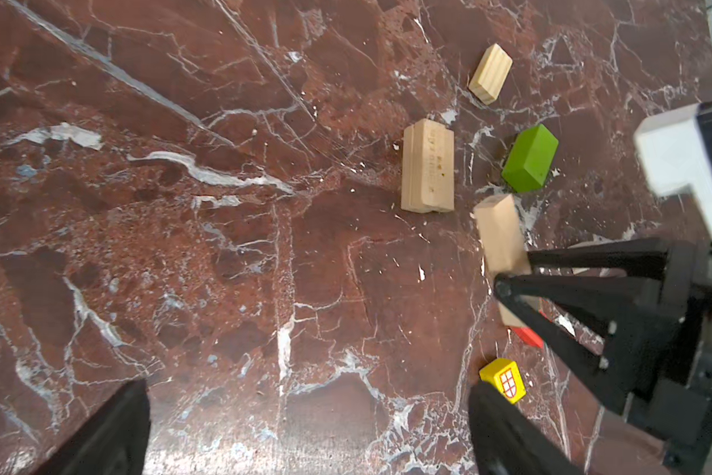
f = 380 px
If the gripper must avoid moving toward the ridged tan block at pixel (489, 74), should it shift left or right in the camera image?
=> left
Measuring in pixels up from the bottom edge of the photo, is the ridged tan block at pixel (489, 74) at a lesser height than the flat tan block at pixel (427, 170)?
=> no
Would the lime-green bar be in the half of this photo touching the neighbouring image if the neighbour went on the right?
=> yes
Suppose two grippers wait at opposite side edges of the image. Which one, left or right, has the shorter reach to the lime-green bar?
=> right
